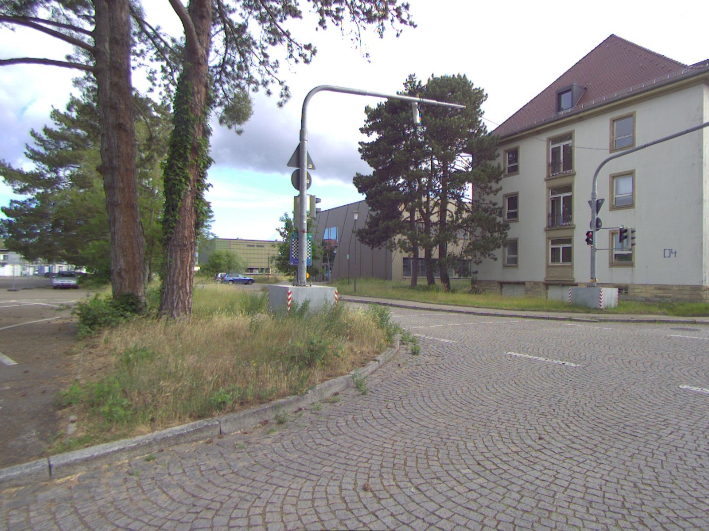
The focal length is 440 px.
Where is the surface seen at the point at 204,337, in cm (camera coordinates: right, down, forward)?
(-272, 127, 791)

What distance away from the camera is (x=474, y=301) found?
20.8 meters

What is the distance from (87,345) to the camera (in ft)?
23.7

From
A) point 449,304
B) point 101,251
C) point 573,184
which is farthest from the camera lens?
point 101,251

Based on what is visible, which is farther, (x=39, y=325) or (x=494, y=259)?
(x=494, y=259)

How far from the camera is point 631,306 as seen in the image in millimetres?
18389

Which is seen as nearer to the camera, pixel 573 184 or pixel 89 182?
pixel 573 184

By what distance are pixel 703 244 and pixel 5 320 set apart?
3067cm

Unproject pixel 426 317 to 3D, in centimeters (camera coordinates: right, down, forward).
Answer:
(234, 163, 1418)

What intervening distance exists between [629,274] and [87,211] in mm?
42747

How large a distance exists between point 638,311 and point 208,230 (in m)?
32.8

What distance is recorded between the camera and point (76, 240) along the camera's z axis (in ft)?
137

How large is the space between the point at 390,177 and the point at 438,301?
15016mm

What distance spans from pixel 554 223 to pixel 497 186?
477 centimetres

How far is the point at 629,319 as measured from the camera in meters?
15.1

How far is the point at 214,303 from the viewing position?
1223 centimetres

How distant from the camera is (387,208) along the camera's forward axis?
40533 millimetres

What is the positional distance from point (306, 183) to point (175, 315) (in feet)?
15.8

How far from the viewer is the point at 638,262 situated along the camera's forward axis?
26.3 metres

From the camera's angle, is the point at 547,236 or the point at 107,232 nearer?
the point at 107,232

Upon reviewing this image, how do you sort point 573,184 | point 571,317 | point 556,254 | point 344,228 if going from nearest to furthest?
point 571,317 < point 573,184 < point 556,254 < point 344,228

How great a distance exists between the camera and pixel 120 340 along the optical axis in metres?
7.23

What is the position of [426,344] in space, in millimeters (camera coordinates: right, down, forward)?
(1506, 1587, 9054)
